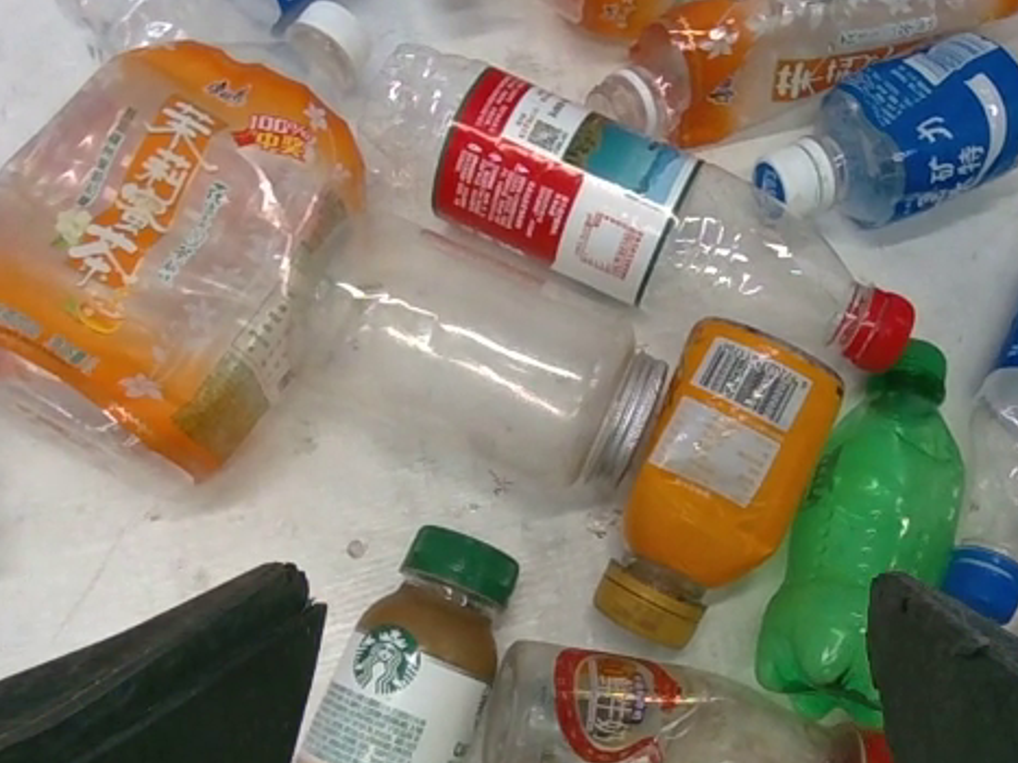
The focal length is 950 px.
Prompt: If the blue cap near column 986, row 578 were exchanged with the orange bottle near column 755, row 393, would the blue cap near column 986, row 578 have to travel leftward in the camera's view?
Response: Yes

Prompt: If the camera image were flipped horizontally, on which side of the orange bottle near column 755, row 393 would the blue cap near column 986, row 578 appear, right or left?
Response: Left

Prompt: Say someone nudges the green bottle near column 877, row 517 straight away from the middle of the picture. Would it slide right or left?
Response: Right

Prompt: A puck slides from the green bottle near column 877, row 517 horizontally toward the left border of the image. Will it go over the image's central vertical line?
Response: Yes

